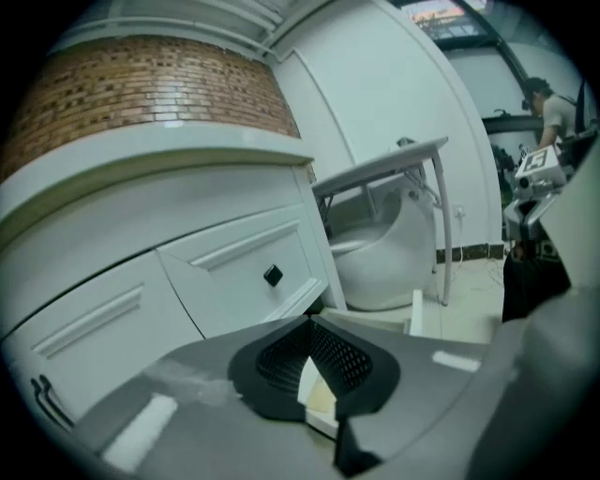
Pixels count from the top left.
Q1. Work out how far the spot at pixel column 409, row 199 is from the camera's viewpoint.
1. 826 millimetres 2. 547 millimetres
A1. 2

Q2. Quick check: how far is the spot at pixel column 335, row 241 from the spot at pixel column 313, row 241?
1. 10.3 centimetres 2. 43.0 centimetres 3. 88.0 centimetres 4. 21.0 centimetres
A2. 2

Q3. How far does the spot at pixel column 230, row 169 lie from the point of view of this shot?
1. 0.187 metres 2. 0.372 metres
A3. 1

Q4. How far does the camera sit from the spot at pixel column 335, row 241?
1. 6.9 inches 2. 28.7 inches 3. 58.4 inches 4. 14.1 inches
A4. 2

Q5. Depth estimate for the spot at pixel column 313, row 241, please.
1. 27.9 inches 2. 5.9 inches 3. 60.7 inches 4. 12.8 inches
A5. 4

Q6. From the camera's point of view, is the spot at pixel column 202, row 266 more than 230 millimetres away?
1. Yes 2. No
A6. 2

